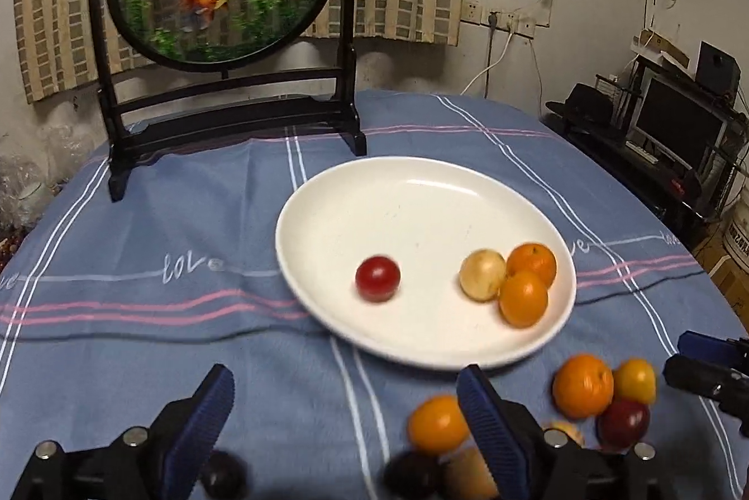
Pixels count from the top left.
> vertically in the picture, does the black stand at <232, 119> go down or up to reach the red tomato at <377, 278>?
down
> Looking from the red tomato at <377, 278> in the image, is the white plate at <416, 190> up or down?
up
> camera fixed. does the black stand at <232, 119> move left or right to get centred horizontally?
right
